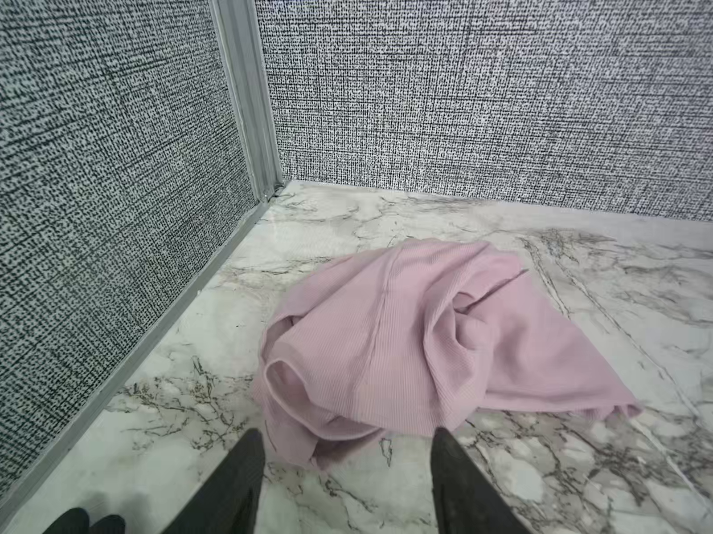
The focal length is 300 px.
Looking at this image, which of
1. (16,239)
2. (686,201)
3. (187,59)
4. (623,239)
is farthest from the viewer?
(686,201)

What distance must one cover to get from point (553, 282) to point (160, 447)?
0.37m

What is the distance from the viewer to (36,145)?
213 mm

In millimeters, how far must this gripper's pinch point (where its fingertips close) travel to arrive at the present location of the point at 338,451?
97

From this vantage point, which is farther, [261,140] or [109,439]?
[261,140]

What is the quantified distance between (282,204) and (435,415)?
1.070 ft

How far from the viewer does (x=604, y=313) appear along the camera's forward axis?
283 millimetres

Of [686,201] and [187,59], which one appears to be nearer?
[187,59]

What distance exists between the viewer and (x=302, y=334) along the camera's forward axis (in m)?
0.20

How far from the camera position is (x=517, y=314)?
22.2 centimetres

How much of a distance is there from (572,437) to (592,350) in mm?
57

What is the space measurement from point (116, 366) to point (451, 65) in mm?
504

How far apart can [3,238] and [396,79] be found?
0.43 meters

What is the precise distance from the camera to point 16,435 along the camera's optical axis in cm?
21.6

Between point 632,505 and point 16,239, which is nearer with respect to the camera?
point 632,505

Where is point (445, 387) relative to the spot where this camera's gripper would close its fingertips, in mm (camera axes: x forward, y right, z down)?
(96, 61, 18)

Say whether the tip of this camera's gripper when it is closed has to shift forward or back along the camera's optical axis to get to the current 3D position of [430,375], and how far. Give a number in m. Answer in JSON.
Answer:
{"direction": "forward", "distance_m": 0.106}

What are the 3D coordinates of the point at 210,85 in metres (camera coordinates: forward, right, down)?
(0.380, -0.188, -0.218)

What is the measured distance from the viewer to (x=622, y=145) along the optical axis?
15.79 inches

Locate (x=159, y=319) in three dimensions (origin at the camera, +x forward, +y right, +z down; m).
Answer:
(0.336, -0.229, 0.058)

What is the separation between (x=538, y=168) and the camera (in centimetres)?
43.6

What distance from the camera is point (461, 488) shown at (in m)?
0.07

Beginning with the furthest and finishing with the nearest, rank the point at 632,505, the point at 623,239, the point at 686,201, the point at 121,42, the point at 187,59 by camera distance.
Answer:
the point at 686,201 → the point at 623,239 → the point at 187,59 → the point at 121,42 → the point at 632,505

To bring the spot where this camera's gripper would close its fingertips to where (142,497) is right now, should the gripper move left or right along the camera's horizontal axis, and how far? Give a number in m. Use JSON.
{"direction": "left", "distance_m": 0.127}

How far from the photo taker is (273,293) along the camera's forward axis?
297 mm

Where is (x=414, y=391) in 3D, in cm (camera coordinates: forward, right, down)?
(19.4, 3.7, 7.6)

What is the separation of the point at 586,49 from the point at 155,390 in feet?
1.78
